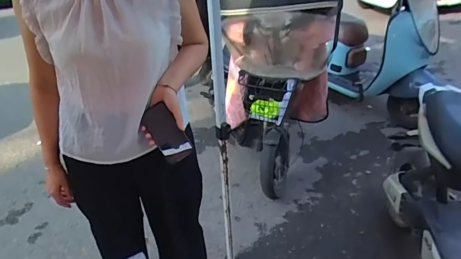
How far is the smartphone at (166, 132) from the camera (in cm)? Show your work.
Opposite edges: (148, 108), (184, 158)
True size parallel to the image plane ≈ 15.3 cm
Apparent size = √((184 - 148)² + (158 - 108)²) = 62 px
Focal length ≈ 350 px
Depth = focal length × true size / apparent size = 350 × 15.3 / 62 = 86.4 cm
